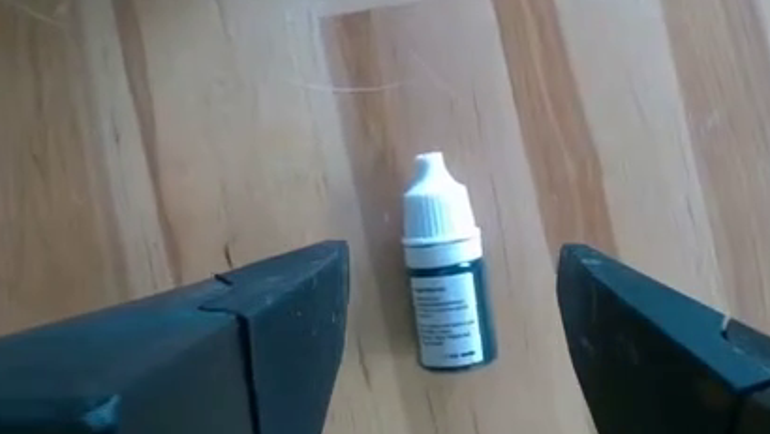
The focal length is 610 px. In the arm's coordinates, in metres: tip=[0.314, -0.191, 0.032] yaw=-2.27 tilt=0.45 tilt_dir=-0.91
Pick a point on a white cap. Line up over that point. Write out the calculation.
White cap: pixel (440, 239)
Where the gripper would land: (440, 254)
Gap right in the picture ≈ 0.000 m
Gap up in the picture ≈ 0.003 m
Picture right, in the arm's axes = (cos(yaw), sin(yaw)) = (cos(-2.27), sin(-2.27)) = (-0.644, -0.765)
Picture up, in the arm's axes = (-sin(yaw), cos(yaw)) = (0.765, -0.644)
Move = gap right * picture right + gap up * picture up = 0.000 * (-0.644, -0.765) + 0.003 * (0.765, -0.644) = (0.002, -0.002) m
Target = tip + move = (0.314, -0.191) + (0.002, -0.002) = (0.316, -0.193) m
Length of the move = sqrt(0.002^2 + (-0.002)^2) = 0.003 m
Lined up already (within 0.02 m)? 0.003 < 0.02, so yes
